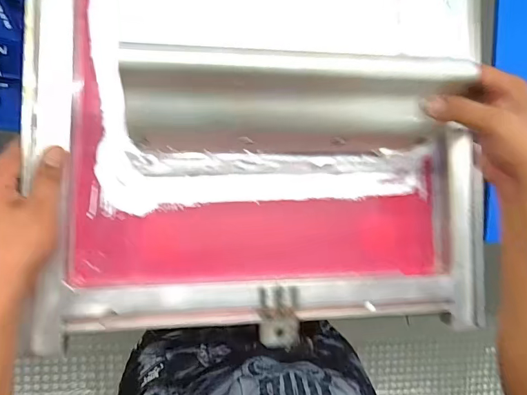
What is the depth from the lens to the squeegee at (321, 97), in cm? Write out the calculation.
Edge pixels: (118, 64), (477, 81)
Real span across the view ≈ 32.5 cm
Apparent span = sqrt((477 - 118)^2 + (81 - 64)^2) = 359 px
Focal length ≈ 400 px
Distance from the camera = focal length * real span / apparent span = 400 * 32.5 / 359 = 36.2 cm
